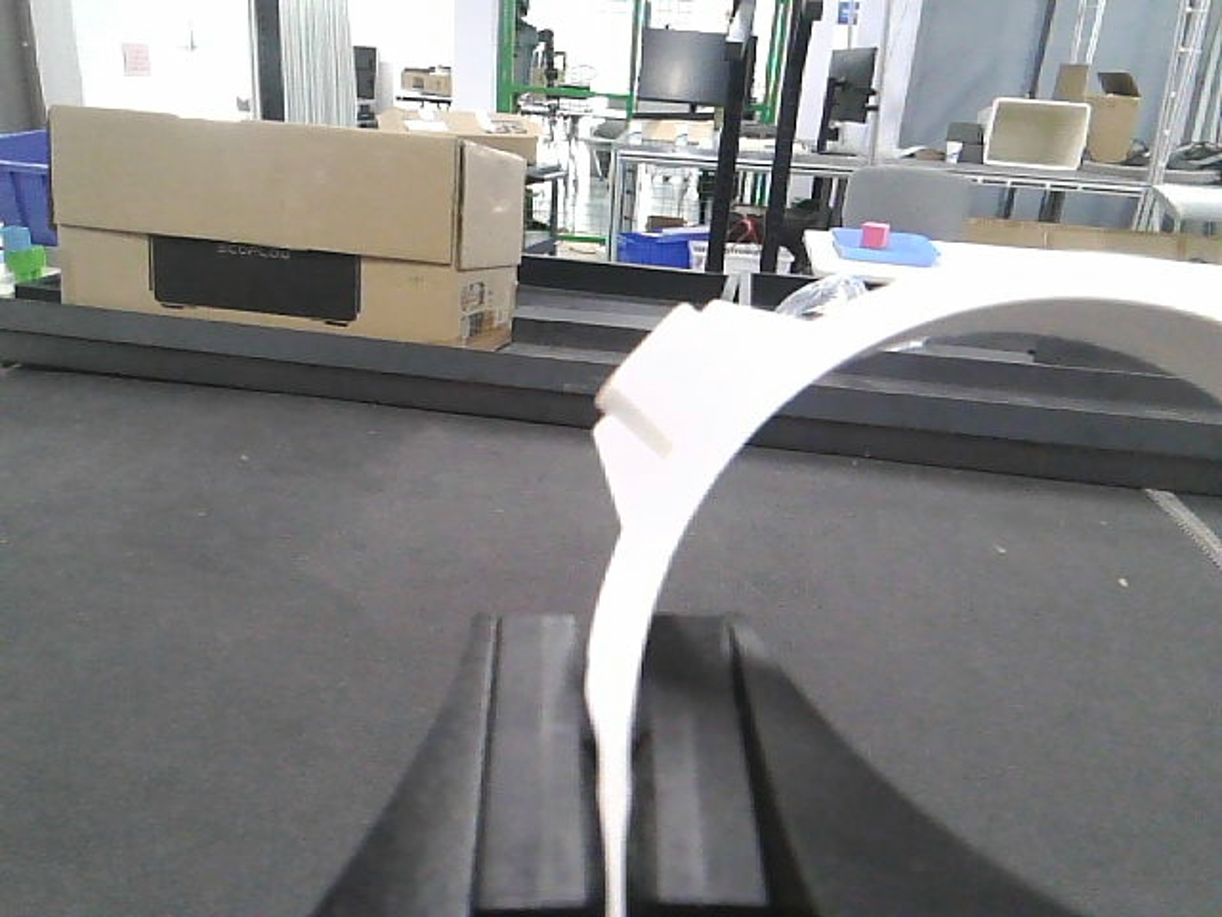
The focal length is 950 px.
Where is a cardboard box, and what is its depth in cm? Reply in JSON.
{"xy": [308, 228], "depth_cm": 103.0}
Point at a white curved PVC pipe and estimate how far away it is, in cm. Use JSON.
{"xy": [715, 371], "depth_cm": 12.4}
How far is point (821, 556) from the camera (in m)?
0.793
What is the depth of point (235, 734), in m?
0.559
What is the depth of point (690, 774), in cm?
8.5
